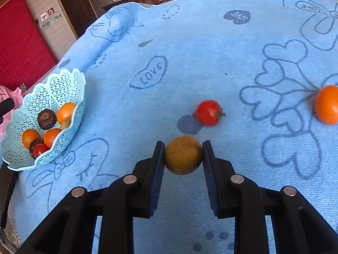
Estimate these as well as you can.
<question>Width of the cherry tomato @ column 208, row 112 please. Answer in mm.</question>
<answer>27 millimeters</answer>
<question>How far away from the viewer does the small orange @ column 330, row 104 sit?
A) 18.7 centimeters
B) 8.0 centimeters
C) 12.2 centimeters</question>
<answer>C</answer>
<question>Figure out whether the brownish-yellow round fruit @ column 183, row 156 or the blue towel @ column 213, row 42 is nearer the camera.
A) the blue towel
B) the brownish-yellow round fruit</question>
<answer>B</answer>
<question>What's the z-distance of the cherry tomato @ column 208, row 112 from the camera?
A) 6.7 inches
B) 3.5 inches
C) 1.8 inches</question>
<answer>A</answer>
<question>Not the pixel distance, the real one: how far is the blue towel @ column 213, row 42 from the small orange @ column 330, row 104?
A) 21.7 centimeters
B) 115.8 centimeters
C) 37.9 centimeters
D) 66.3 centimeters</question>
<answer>A</answer>
